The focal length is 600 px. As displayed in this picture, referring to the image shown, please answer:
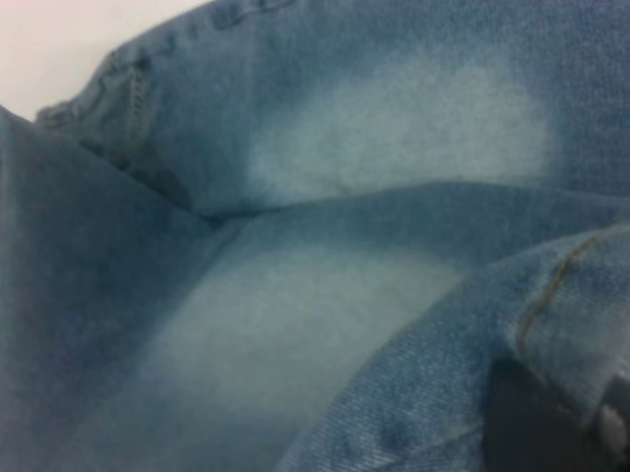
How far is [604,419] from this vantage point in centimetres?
11.0

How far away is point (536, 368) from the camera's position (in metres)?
0.119

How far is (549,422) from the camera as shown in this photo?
9.8cm

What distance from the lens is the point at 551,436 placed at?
9.4cm

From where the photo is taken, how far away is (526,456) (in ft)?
0.292

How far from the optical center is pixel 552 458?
0.088m

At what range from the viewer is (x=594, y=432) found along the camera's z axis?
112mm

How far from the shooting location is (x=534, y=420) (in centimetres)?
9.8

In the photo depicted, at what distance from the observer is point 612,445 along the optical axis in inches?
4.24

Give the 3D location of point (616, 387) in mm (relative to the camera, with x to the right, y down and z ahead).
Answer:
(56, 27, 110)

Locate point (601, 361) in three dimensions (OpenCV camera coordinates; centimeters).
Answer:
(5.5, 2.3, 11.4)
